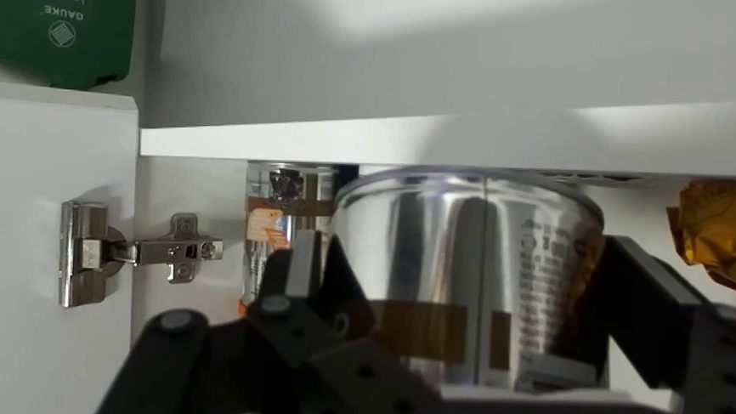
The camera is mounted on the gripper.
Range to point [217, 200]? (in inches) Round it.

17 in

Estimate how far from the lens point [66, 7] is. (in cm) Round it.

81 cm

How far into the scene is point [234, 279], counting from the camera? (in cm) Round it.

45 cm

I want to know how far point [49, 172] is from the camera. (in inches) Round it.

14 in

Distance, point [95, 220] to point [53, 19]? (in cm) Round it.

59 cm

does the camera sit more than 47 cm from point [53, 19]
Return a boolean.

True

